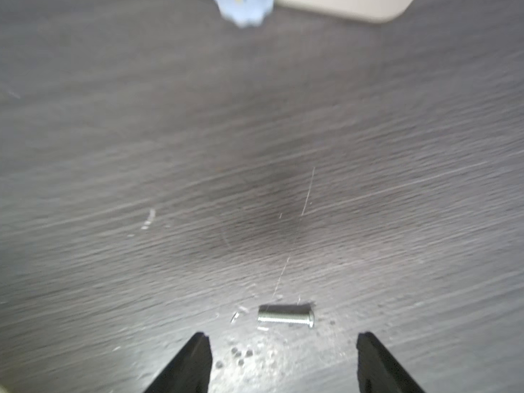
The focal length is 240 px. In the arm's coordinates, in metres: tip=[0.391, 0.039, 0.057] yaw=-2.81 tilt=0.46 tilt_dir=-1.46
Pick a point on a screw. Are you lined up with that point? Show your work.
Screw: at (270, 314)
Where the gripper would land: (282, 296)
Gap right in the image: about -0.007 m
Gap up in the image: about -0.009 m
Image right, in the arm's axes = (cos(yaw), sin(yaw)) = (cos(-2.81), sin(-2.81)) = (-0.946, -0.326)
Image up, in the arm's axes = (-sin(yaw), cos(yaw)) = (0.326, -0.946)
Move = gap right * image right + gap up * image up = -0.007 * (-0.946, -0.326) + (-0.009) * (0.326, -0.946) = (0.004, 0.011) m
New position = tip + move = (0.391, 0.039) + (0.004, 0.011) = (0.395, 0.050) m
Length of the move = sqrt(0.004^2 + 0.011^2) = 0.012 m
Lined up (within 0.02 m)? 0.012 < 0.02, so yes
